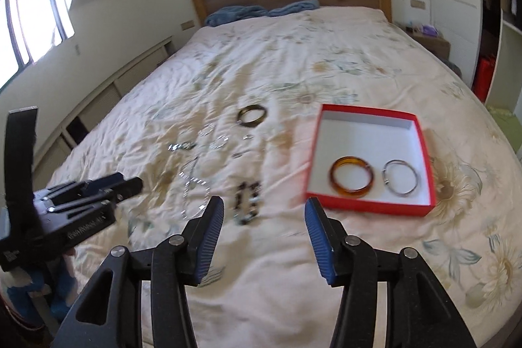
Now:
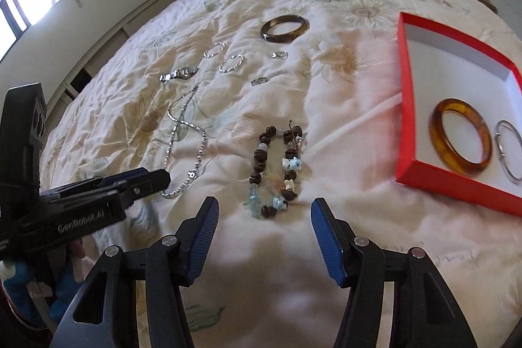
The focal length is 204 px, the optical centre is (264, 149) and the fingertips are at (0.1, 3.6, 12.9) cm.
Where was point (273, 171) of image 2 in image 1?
[244, 204]
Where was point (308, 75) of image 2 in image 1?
[264, 151]
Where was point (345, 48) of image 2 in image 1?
[287, 132]
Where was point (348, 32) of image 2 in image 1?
[290, 119]
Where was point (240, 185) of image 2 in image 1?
[229, 211]
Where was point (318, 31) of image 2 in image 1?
[272, 121]
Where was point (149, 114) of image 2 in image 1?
[165, 172]
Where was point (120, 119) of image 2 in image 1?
[144, 174]
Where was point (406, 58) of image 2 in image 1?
[313, 140]
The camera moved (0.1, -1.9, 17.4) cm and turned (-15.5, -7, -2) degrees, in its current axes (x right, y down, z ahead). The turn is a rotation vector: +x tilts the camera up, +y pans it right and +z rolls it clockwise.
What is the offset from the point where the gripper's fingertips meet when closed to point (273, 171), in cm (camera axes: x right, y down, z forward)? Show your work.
In image 1: (244, 204)
Lens distortion: too large to triangulate
Depth ~ 16.4 cm
Right of the camera = (x - centre x) * depth / focal length = (273 - 264) * 16.4 / 204 = 0.7 cm
Down from the camera = (y - centre y) * depth / focal length = (171 - 149) * 16.4 / 204 = 1.8 cm
Offset = (right, down, depth) - fingertips = (0.7, 1.8, 16.4) - (0.1, 3.6, 12.9) = (0.6, -1.8, 3.5) cm
Would the fingertips close on that exact spot? no
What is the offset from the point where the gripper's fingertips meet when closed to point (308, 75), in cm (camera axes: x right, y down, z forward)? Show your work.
In image 1: (264, 151)
Lens distortion: too large to triangulate
Depth ~ 21.1 cm
Right of the camera ~ 4.9 cm
Down from the camera ~ -8.1 cm
Offset = (right, down, depth) - fingertips = (4.9, -8.1, 21.1) - (0.1, 3.6, 12.9) = (4.8, -11.7, 8.2) cm
Would the fingertips close on that exact spot? no
